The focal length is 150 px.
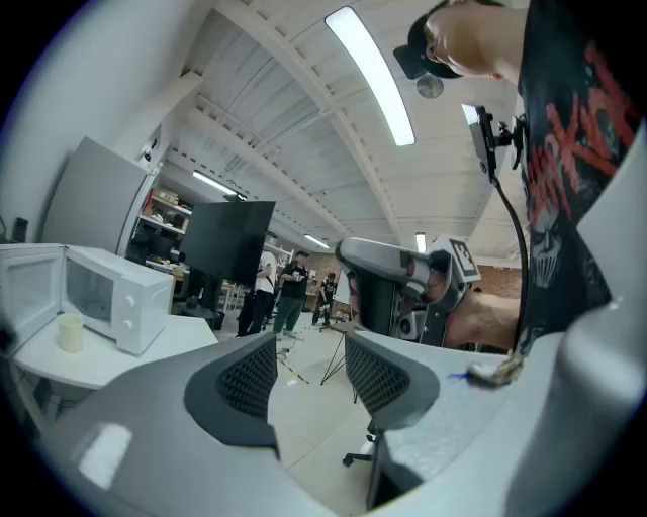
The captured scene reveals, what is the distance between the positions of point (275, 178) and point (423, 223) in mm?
3385

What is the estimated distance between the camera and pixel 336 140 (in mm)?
1791

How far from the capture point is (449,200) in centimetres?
224.2

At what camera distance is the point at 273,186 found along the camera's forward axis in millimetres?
3208

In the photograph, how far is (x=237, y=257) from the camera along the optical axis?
1.21 meters

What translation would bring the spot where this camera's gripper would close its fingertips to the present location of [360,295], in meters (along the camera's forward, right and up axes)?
(0.075, 0.035, 0.003)

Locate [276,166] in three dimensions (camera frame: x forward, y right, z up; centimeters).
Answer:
(252.4, -91.2, 165.8)

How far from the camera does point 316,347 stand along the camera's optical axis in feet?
8.78

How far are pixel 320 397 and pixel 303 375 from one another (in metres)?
0.44

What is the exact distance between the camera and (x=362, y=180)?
2.46 meters

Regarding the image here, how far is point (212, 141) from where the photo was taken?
6.465 ft

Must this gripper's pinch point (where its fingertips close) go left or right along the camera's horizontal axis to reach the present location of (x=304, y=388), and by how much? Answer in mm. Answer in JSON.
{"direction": "left", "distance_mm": 254}

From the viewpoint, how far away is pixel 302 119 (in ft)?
5.01

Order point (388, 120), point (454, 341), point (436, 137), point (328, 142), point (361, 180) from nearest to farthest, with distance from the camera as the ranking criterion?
point (454, 341) → point (388, 120) → point (436, 137) → point (328, 142) → point (361, 180)

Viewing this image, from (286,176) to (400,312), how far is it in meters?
3.14

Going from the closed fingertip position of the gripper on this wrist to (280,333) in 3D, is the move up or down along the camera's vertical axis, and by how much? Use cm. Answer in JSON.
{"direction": "down", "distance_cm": 154.6}

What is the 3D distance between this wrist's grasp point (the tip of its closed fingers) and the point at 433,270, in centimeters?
13.9

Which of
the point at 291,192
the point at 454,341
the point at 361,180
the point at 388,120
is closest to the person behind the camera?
the point at 454,341

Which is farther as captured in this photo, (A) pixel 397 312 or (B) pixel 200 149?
(B) pixel 200 149

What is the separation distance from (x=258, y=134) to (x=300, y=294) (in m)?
2.76

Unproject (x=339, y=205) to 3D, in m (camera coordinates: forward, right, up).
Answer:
(3.487, 0.316, 1.176)

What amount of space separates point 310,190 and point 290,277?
6.194ft

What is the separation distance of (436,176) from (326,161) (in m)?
1.74

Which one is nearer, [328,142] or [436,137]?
[436,137]

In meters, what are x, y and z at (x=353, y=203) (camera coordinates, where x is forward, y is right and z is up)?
(3.250, 0.610, 1.150)

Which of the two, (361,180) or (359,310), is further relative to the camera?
(361,180)

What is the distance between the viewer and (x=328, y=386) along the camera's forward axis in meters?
1.56
